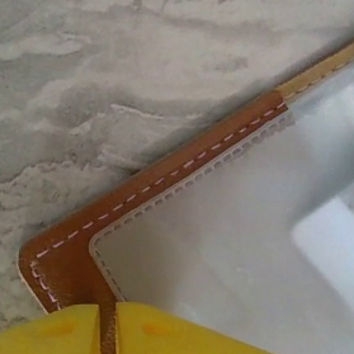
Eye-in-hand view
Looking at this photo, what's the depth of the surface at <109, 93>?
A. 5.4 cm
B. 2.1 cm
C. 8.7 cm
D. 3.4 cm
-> C. 8.7 cm
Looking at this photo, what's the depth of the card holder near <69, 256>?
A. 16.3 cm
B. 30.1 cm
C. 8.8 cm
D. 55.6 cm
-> C. 8.8 cm
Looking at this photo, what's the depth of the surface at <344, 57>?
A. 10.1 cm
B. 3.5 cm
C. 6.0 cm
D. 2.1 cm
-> A. 10.1 cm
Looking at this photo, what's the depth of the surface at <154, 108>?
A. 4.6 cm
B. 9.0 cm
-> B. 9.0 cm
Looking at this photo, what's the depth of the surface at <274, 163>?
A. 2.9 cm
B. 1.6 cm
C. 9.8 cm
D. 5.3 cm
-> C. 9.8 cm
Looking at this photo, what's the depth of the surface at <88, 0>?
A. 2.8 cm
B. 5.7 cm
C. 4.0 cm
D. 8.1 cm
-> D. 8.1 cm
